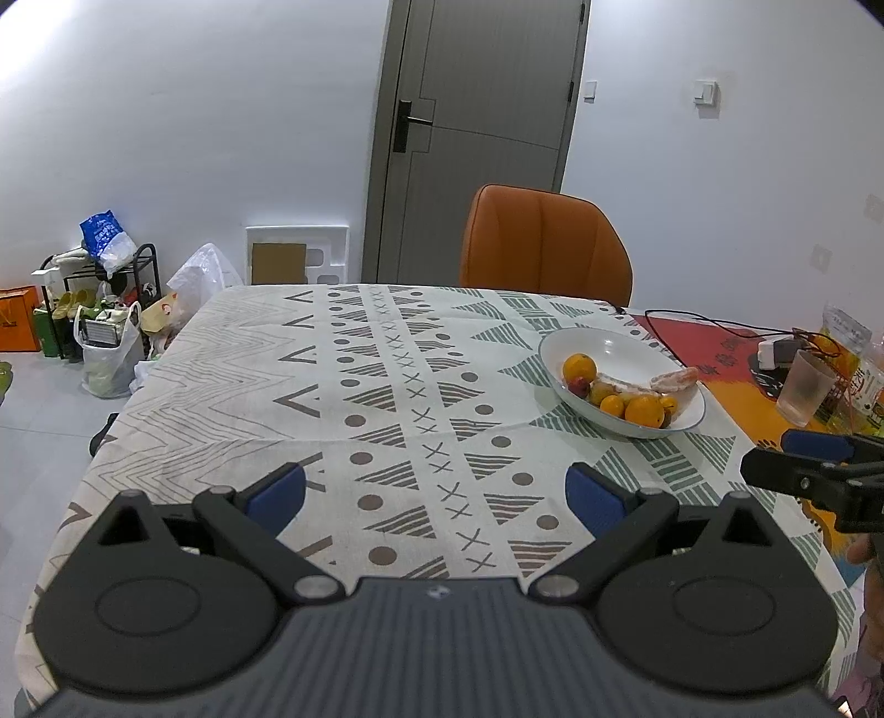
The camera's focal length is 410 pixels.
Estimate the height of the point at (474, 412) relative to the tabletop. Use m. Approximately 0.00 m
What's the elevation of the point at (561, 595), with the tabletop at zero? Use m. Approximately 0.18 m
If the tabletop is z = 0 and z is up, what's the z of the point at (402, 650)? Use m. Approximately 0.18 m
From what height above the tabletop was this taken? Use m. Approximately 0.24 m
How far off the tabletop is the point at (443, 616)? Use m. Approximately 0.18 m
